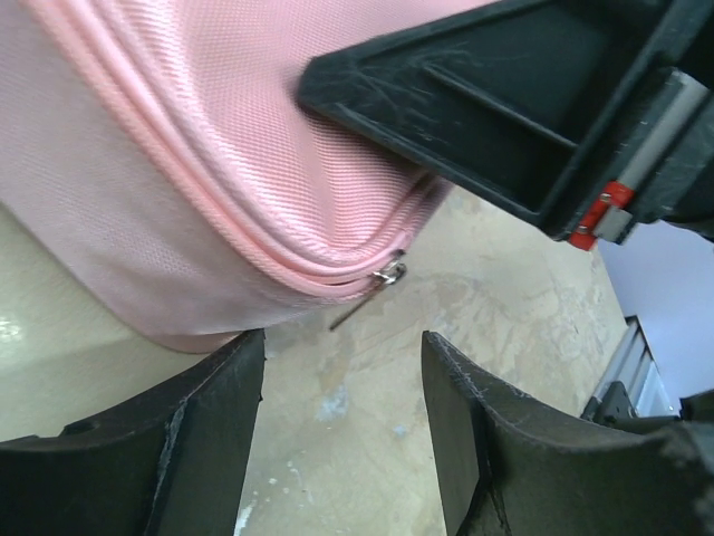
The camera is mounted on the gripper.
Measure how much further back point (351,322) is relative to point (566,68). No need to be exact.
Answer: Roughly 109 millimetres
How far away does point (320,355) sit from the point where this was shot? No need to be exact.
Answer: Roughly 210 millimetres
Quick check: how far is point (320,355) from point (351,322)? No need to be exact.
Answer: Roughly 29 millimetres
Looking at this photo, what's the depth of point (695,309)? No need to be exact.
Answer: Roughly 595 millimetres
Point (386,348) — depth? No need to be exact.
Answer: Roughly 244 millimetres
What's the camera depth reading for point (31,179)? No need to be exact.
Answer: Roughly 117 millimetres
